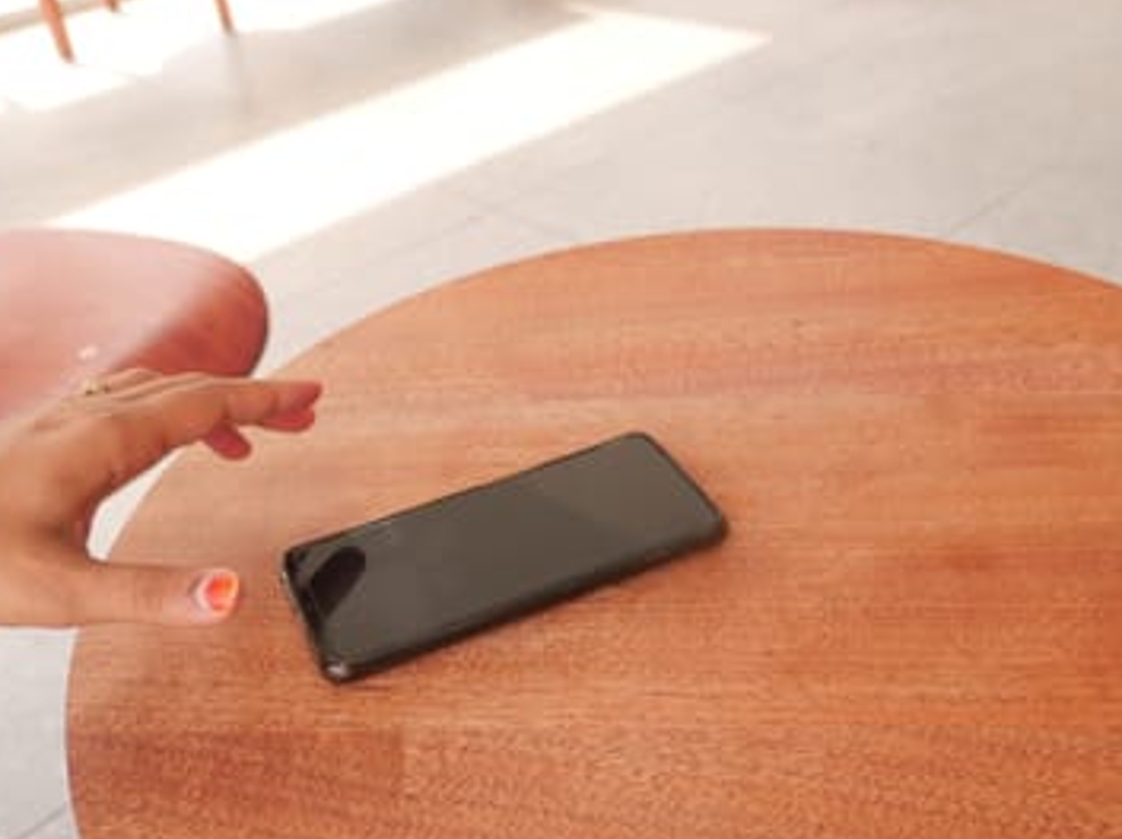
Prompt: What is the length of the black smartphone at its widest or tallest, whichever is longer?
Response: 5.6 inches

